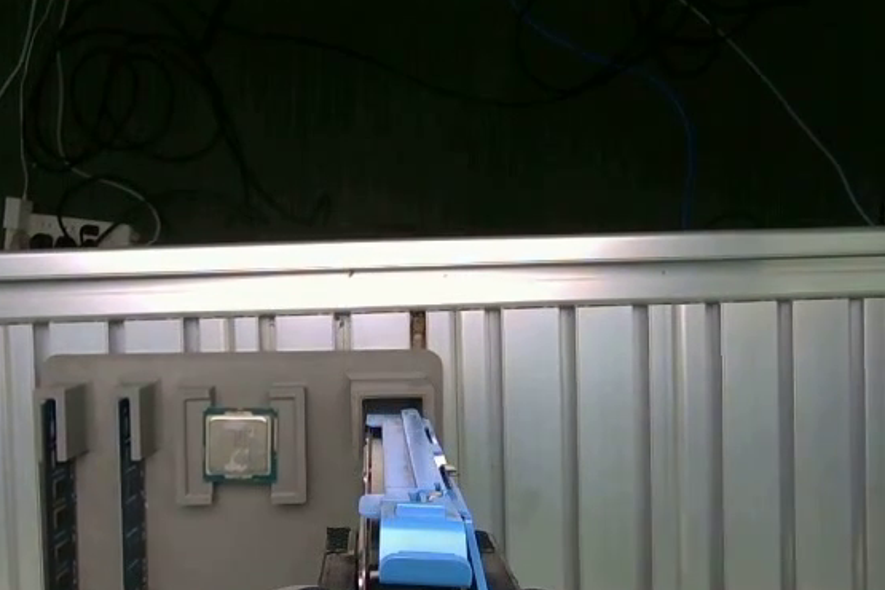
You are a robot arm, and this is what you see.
Which side edge of the image is the disk not nearer to than the processor chip at column 236, row 447, left or right?
=> left
If someone behind the camera can't find the disk, should I say check to the left or right of the processor chip at column 236, row 447?
=> right
